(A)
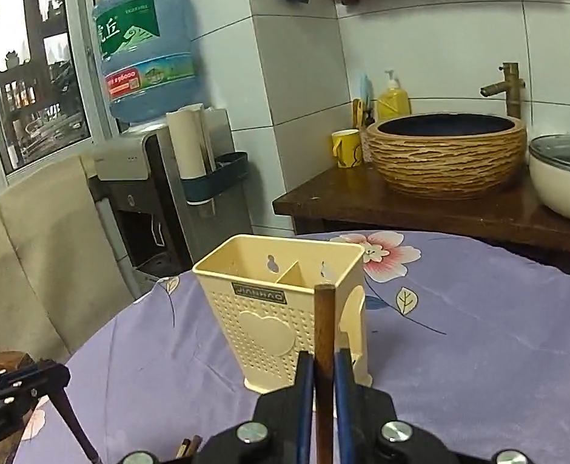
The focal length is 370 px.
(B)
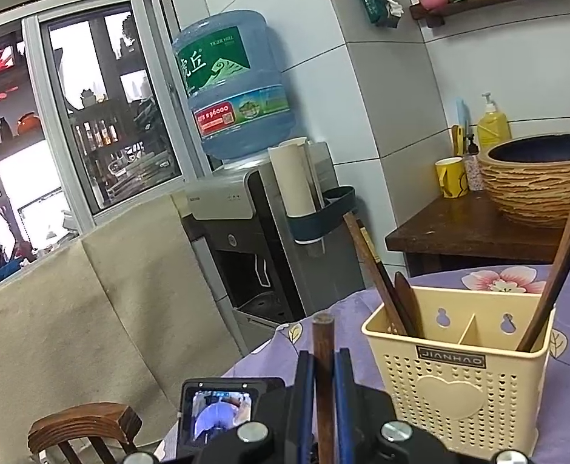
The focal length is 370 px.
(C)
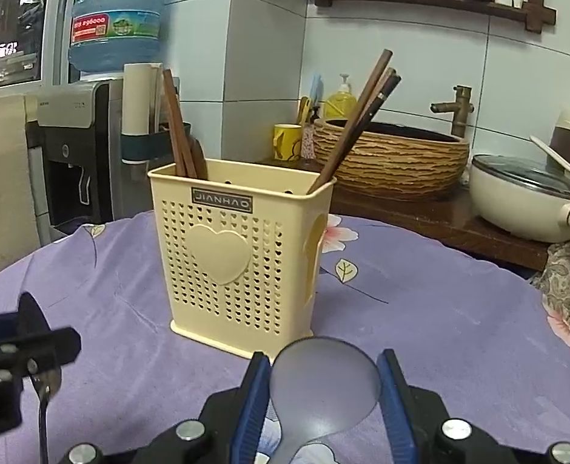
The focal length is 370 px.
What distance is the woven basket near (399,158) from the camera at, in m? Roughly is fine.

0.71 metres

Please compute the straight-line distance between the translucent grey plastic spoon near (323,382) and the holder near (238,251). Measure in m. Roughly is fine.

0.17 metres

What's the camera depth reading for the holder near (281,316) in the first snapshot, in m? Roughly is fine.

0.29 metres

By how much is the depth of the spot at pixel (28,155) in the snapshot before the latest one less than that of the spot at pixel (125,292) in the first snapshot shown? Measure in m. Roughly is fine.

0.24 metres

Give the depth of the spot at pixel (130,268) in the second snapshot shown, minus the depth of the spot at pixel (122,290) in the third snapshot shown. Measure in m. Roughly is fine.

0.59 metres

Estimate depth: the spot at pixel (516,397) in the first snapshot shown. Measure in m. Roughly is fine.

0.27 metres

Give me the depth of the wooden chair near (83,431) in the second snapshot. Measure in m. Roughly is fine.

0.51 metres

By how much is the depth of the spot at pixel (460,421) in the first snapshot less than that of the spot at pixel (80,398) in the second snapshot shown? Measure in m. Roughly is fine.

0.59 metres

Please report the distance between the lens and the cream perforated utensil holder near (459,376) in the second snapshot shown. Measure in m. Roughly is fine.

0.23 metres

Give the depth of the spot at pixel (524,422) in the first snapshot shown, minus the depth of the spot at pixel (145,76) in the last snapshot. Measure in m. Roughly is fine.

-0.49 metres

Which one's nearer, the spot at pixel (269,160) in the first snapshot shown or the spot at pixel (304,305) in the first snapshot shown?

The spot at pixel (304,305) in the first snapshot shown

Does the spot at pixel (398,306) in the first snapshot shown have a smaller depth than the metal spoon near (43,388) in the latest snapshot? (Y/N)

N

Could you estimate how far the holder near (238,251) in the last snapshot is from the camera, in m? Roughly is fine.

0.28 metres

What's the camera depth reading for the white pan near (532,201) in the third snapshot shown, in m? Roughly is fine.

0.56 metres

